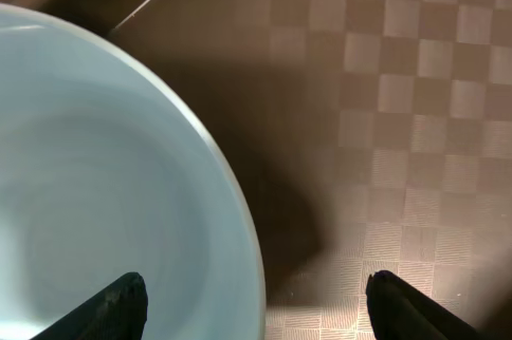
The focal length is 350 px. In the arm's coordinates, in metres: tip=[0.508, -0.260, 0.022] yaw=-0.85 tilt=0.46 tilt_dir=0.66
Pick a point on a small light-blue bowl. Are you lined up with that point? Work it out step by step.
Small light-blue bowl: at (56, 189)
Where the gripper would land: (254, 289)
Gap right in the image ≈ -0.066 m
Gap up in the image ≈ 0.026 m
Image right, in the arm's axes = (cos(yaw), sin(yaw)) = (cos(-0.85), sin(-0.85)) = (0.660, -0.751)
Image up, in the arm's axes = (-sin(yaw), cos(yaw)) = (0.751, 0.660)
Move = gap right × image right + gap up × image up = -0.066 × (0.660, -0.751) + 0.026 × (0.751, 0.660) = (-0.024, 0.067) m
Goal = tip + move = (0.508, -0.260) + (-0.024, 0.067) = (0.484, -0.193) m
Length of the move = √((-0.024)² + 0.067²) = 0.071 m
Lined up (within 0.02 m)? 0.071 ≥ 0.02, so no
